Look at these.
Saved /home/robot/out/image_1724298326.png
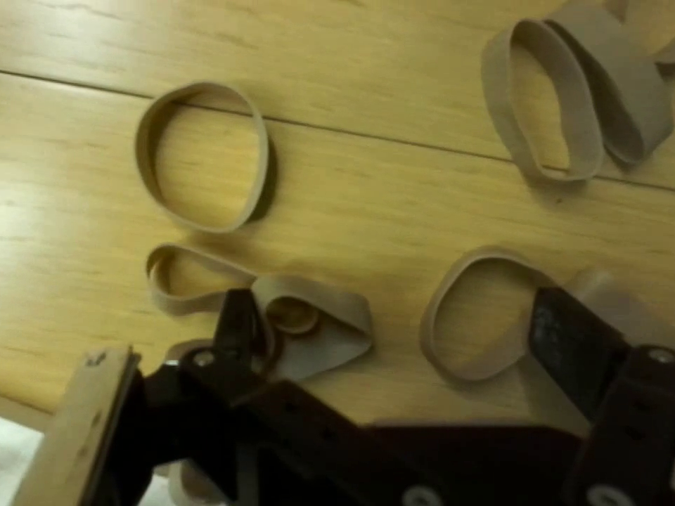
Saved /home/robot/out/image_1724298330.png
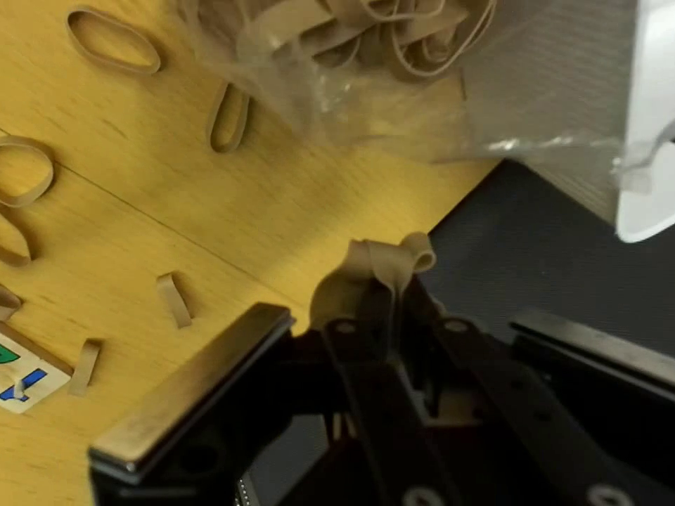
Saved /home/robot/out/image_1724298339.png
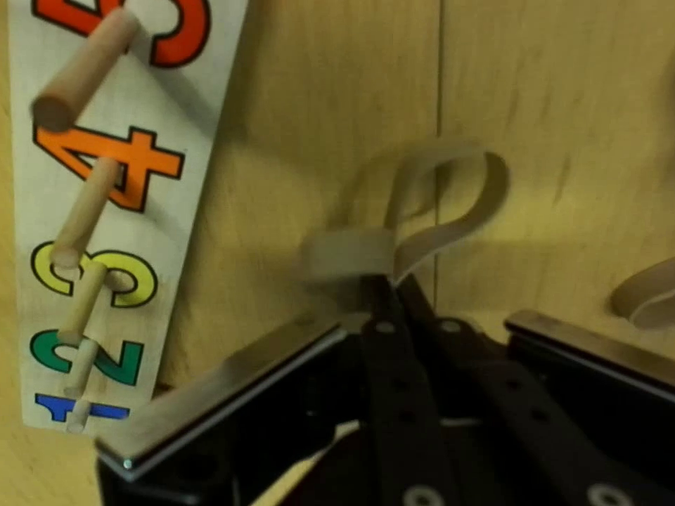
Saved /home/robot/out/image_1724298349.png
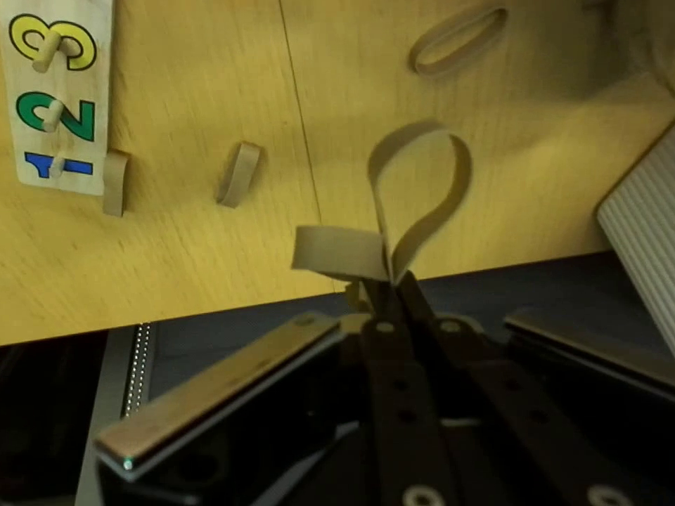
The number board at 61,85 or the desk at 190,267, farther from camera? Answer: the desk
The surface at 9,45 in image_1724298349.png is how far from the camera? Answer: 0.251 metres
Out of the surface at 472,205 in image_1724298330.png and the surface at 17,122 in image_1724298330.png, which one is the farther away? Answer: the surface at 472,205 in image_1724298330.png
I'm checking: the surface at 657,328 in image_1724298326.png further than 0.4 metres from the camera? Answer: no
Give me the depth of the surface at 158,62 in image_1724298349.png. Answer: 0.279 metres
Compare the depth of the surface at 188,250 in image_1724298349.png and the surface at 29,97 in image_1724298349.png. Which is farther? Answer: the surface at 188,250 in image_1724298349.png
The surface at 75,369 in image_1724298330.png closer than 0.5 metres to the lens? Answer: yes
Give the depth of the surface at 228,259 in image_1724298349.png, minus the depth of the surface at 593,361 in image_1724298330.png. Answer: 0.291 metres
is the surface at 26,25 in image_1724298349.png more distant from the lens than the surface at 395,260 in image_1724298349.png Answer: yes
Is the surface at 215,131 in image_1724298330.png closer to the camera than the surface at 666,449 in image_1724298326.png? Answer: no
